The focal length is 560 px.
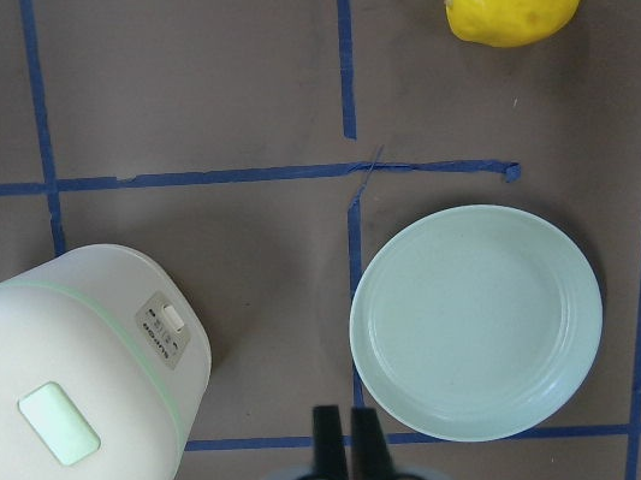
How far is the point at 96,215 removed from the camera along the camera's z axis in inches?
17.88

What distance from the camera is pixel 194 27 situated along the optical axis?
0.42 metres

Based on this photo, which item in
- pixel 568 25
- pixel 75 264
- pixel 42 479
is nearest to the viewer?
pixel 42 479

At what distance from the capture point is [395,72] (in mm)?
430

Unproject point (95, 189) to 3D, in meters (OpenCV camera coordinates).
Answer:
(-0.184, -0.041, 0.449)

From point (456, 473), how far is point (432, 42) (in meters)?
0.37

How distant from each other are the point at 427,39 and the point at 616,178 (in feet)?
0.61

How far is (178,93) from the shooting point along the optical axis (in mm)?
433

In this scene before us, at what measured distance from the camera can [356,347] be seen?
17.80 inches

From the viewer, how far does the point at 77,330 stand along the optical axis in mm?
296

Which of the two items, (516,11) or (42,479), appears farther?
(516,11)

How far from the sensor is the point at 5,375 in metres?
0.28

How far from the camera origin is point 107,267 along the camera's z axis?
1.237 feet

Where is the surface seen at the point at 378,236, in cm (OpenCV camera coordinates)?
(4.7, -0.3, 45.8)

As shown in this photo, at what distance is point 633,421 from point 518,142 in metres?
0.27

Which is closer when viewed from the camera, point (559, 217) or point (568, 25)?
point (568, 25)

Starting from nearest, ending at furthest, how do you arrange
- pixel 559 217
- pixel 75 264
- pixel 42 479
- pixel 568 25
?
pixel 42 479, pixel 75 264, pixel 568 25, pixel 559 217

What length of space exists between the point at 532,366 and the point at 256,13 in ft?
1.19

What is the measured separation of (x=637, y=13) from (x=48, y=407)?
0.48m

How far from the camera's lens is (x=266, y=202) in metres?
0.45

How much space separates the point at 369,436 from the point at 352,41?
34.9 cm

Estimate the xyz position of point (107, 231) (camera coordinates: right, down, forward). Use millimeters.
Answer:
(-177, -7, 457)

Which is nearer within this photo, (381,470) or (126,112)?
(381,470)
